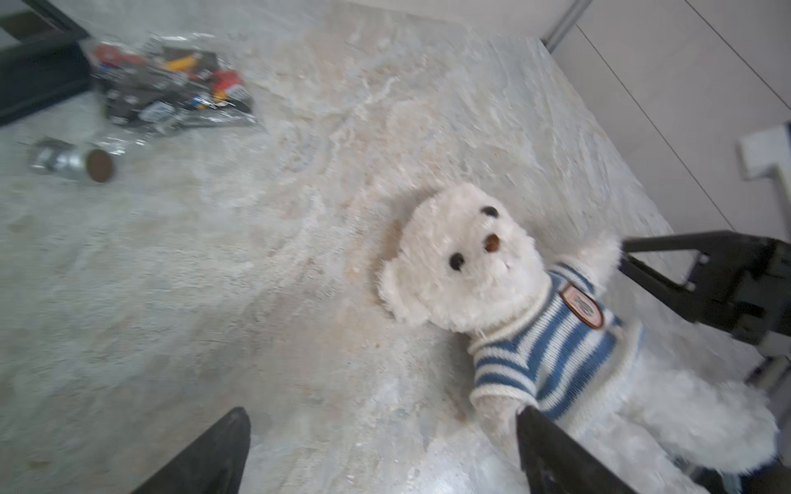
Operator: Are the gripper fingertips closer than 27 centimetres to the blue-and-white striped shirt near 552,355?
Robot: yep
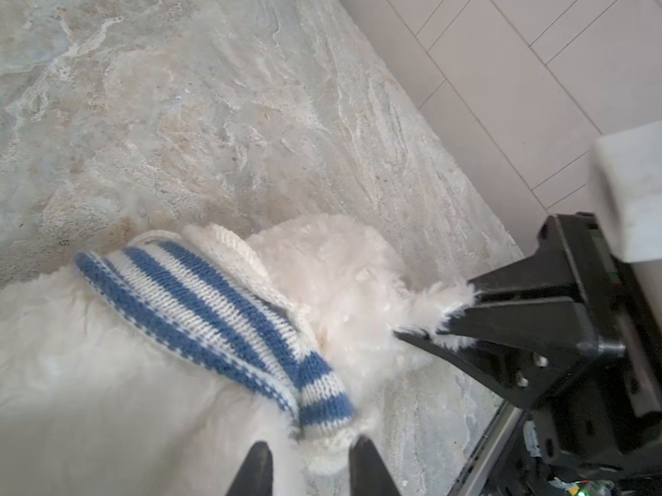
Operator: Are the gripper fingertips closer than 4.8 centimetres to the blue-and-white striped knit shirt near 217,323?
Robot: nope
